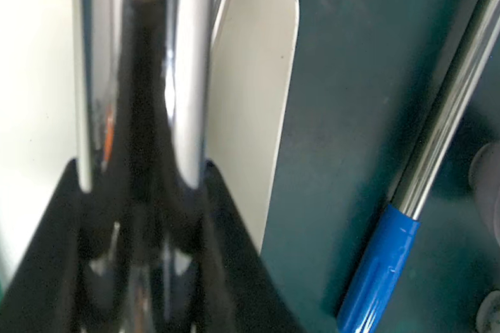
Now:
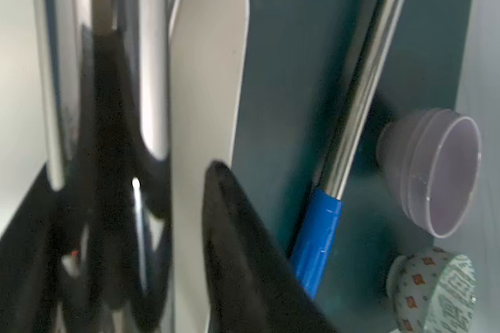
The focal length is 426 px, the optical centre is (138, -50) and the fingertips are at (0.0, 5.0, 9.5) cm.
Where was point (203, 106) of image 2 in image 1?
[244, 114]
